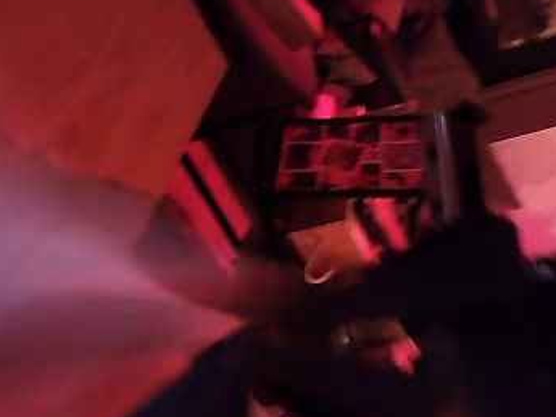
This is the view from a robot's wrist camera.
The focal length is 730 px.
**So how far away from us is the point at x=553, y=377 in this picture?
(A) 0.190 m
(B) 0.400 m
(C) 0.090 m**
A

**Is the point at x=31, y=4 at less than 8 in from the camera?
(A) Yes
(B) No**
B

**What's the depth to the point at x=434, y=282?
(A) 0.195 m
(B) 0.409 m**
A

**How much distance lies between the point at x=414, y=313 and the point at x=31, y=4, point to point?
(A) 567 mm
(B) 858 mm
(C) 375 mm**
C

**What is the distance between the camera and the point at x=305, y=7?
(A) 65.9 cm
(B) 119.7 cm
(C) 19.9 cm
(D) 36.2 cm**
B

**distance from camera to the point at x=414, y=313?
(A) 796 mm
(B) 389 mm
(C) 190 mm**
C

